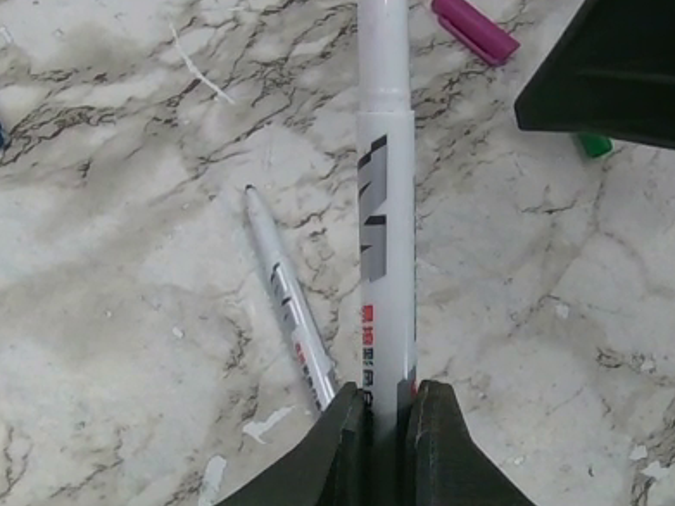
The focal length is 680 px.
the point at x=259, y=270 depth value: 0.26 meters.
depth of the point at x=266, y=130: 0.27 meters.
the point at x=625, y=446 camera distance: 0.26 meters.
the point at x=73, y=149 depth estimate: 0.26 meters.
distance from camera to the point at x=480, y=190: 0.28 meters.
